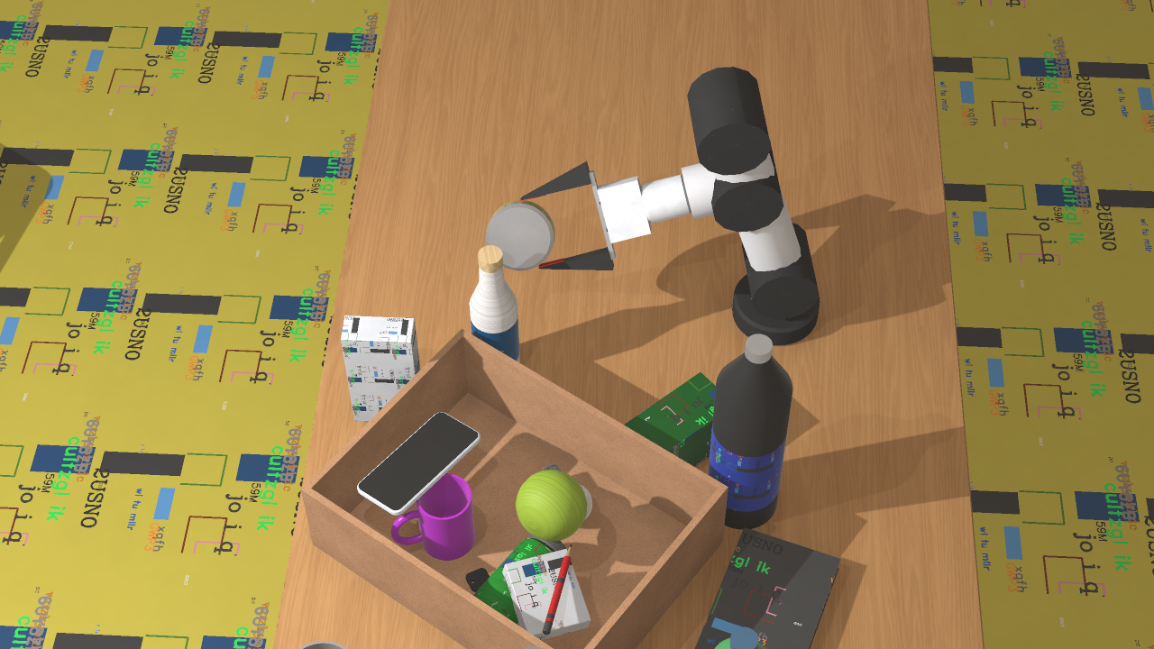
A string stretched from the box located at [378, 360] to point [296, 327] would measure 1.2 m.
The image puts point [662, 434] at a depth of 2.3 m.
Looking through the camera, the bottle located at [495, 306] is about 2.3 m away.
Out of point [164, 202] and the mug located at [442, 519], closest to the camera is the mug located at [442, 519].
